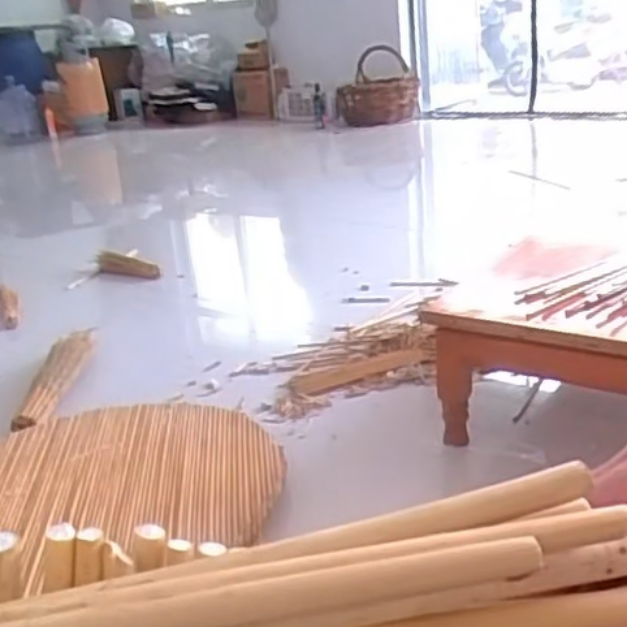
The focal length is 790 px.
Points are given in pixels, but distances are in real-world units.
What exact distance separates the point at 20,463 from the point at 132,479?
20.5cm

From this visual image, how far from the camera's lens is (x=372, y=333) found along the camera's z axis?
5.246 ft

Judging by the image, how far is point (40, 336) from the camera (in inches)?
74.91

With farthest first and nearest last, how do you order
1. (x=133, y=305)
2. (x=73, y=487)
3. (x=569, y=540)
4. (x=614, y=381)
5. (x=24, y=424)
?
(x=133, y=305) → (x=24, y=424) → (x=73, y=487) → (x=614, y=381) → (x=569, y=540)

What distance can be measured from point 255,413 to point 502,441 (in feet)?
1.390

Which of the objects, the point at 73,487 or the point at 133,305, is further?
the point at 133,305

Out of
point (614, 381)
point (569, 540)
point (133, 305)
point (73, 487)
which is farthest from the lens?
point (133, 305)

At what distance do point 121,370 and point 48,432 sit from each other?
2.286ft

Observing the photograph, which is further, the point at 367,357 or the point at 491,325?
the point at 367,357

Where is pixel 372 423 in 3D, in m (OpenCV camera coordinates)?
(0.098, 0.181, 1.297)

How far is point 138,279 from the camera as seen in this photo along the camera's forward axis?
208.4cm

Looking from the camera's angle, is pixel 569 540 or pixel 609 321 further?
pixel 609 321

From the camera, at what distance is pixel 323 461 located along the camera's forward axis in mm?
1221

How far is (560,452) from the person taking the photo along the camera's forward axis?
3.868 ft

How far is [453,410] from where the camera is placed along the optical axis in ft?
3.884

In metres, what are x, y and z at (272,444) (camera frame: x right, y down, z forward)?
(-0.065, 0.207, 1.254)

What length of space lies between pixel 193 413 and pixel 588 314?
65.9cm

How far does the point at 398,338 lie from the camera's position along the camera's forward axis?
153.7 cm

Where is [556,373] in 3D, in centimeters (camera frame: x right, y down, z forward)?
(32.7, 8.1, 105.5)

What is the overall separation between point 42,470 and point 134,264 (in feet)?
3.104

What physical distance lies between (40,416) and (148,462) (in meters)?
0.277

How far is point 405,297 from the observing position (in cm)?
177.7

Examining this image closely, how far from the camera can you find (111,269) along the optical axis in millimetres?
2167
